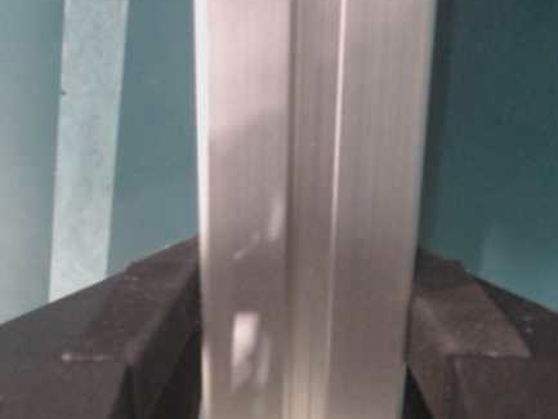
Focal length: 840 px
Question: So is the point at 514,395 further from the camera than 5.7 cm, would you say?
[A] Yes [B] No
Answer: [A]

Question: Is the distance from the camera to the point at 382,151 greater than the distance to the point at 68,253?
[A] Yes [B] No
Answer: [B]

Question: How far is the point at 514,395 located from the point at 68,253?
[A] 11.3 cm [B] 23.3 cm [C] 5.5 cm
Answer: [A]

Question: quick q: the point at 97,125 farther from cam than the point at 230,261?
[A] No [B] Yes
Answer: [B]

Question: From the point at 219,379, how far is the point at 97,125?
[A] 6.5 cm [B] 3.7 cm
Answer: [A]

Question: Now find how far the point at 230,261 is from the point at 217,355.
[A] 6.4 cm [B] 1.5 cm [C] 3.0 cm
Answer: [B]

Question: How far is the point at 219,379 from me, looking through this camera?
[A] 12.1 cm [B] 1.5 cm [C] 3.1 cm [D] 6.1 cm
Answer: [A]

Question: What's the camera depth reading for the point at 217,355?
[A] 12.0 cm [B] 6.3 cm
Answer: [A]

